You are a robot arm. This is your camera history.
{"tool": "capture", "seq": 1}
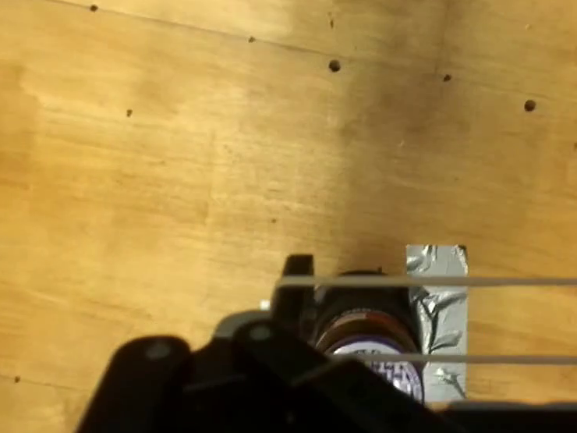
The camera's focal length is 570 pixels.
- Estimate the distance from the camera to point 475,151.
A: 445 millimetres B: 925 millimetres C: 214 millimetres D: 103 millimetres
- A: 445 millimetres
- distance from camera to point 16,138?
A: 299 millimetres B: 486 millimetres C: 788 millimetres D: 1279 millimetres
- B: 486 millimetres
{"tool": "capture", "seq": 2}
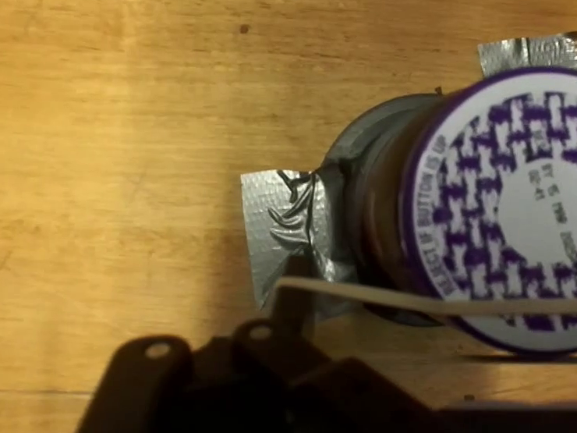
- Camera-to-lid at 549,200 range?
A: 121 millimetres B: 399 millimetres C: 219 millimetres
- A: 121 millimetres
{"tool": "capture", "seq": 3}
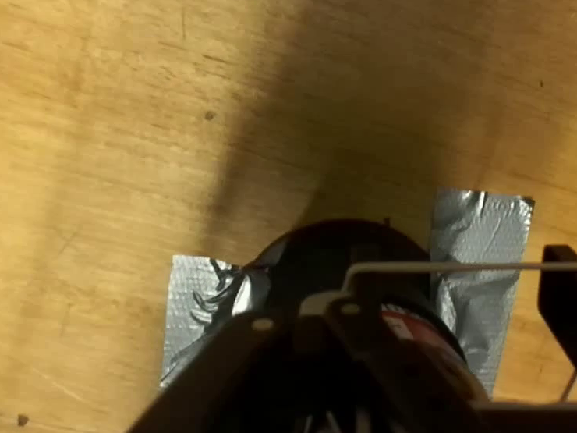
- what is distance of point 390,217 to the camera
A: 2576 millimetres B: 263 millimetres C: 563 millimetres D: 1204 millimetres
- B: 263 millimetres
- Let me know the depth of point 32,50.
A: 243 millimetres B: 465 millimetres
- A: 243 millimetres
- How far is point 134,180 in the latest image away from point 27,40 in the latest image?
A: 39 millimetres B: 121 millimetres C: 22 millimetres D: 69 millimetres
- D: 69 millimetres
